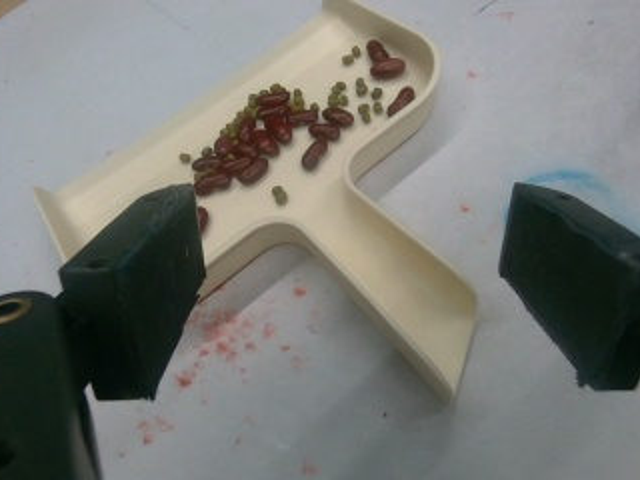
Compared with the beans at x=287, y=125, is the point at x=435, y=347 closer to the camera? Write 1 for yes and 0 for no.
1
is the point at x=401, y=157 further away than 4.1 inches from cam
Write 1 for yes and 0 for no.
1
So how far away from us is the point at x=331, y=341 in this picture in inches? Number only.
5.9
Let me check the distance from the beans at x=287, y=125 to the point at x=401, y=157. Give it in inches. Number only.
2.2
I need to know: is the point at x=515, y=407 over 3.4 inches from the camera? Write 1 for yes and 0 for no.
1
